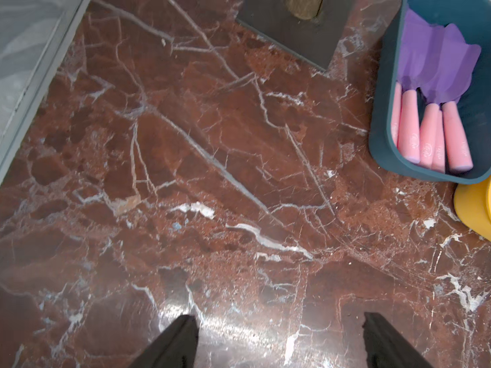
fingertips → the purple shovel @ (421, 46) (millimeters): 402
